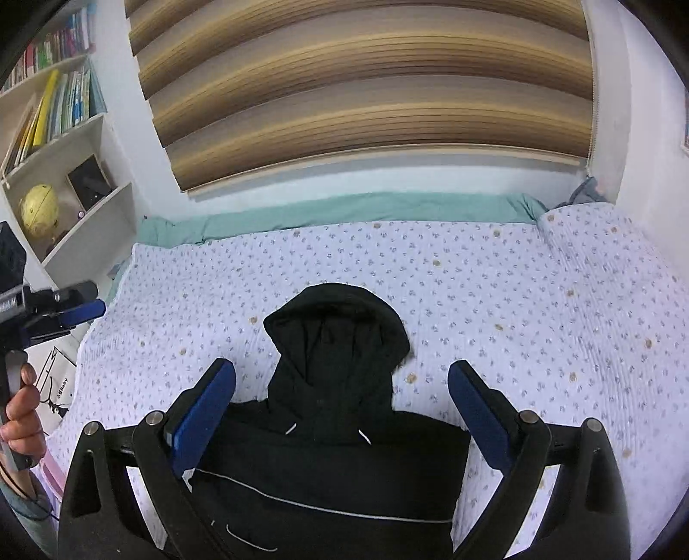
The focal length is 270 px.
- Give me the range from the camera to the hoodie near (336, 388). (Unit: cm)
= 47.4
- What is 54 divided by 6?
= It is 9.
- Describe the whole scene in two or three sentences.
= A black hooded garment lies on a bed with a white patterned cover, with gripper jaws reaching in from the bottom of the view. Another gripper, held by a hand, is at the left edge. Behind the bed is a window with a brown and beige striped blind, and shelves with books stand in the left corner.
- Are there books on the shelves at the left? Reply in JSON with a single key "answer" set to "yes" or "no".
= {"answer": "yes"}
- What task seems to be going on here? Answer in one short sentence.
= Someone seems to be folding or arranging a black hooded garment on a bed.
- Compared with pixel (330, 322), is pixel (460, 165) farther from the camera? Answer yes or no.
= yes
